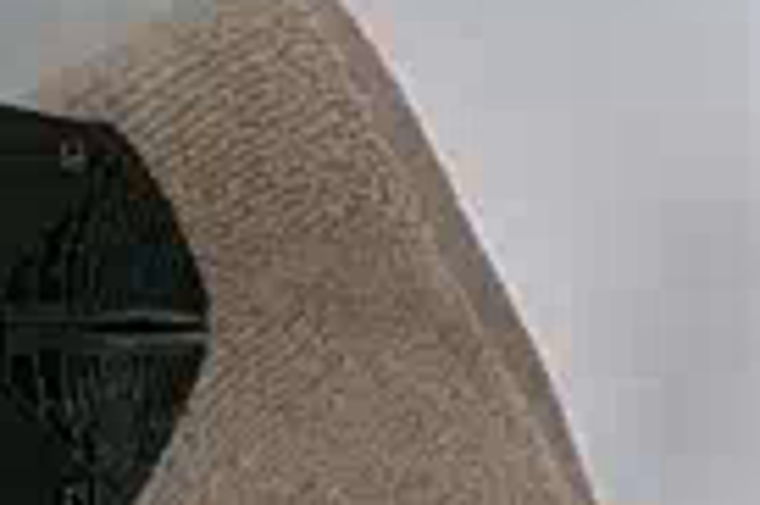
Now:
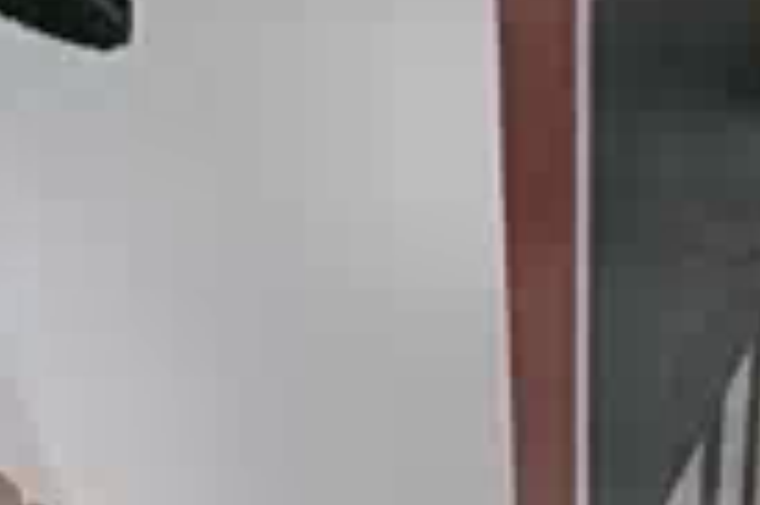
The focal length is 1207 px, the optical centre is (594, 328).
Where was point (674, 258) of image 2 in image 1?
out of view
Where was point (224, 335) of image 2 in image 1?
[673, 158]
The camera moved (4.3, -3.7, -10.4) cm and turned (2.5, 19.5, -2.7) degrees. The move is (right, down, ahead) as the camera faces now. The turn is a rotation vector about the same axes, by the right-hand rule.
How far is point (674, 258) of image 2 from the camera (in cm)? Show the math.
Match in image 1: out of view, so can't triangulate
Depth ≈ 434.8 cm
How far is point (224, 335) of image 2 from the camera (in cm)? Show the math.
Match in image 1: (673, 158)
Lens distortion: small
With the camera's turn undone = (673, 158) rotated by (-2.5, -19.5, 2.7) degrees = (261, 201)
Disparity in y = 201 - 335 = -134 px
Pixels from centre = 201 - 328 = -127 px
Depth = (focal length * move down - pixels from centre * move ahead) / disparity = (1207 * (-3.7) - (-127) * (-10.4)) / (-134) = (-4465.9 - 1320.8) / (-134) = -5786.7 / (-134) = 43.2 cm
